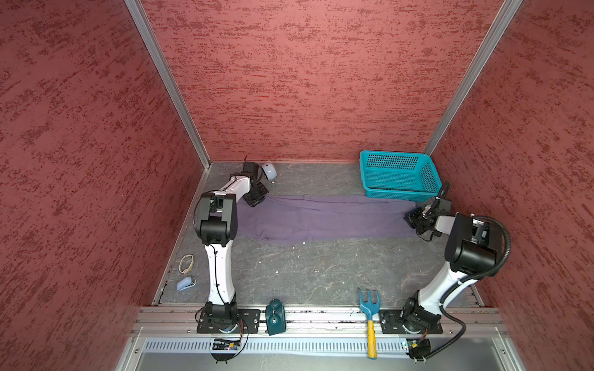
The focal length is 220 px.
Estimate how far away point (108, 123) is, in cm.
64.4
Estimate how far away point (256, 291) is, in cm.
82.3
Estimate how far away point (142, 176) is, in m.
0.78
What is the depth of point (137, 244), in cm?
75.8
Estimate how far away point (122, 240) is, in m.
0.69
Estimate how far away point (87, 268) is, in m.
0.58
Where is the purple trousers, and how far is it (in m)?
(276, 219), 0.995 m
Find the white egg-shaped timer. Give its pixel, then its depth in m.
(270, 171), 1.098 m
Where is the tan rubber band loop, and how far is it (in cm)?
(185, 271), 84.5 cm
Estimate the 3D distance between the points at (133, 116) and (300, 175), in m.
0.72
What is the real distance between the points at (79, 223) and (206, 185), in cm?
59.3
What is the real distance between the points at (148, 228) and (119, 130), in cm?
34.7
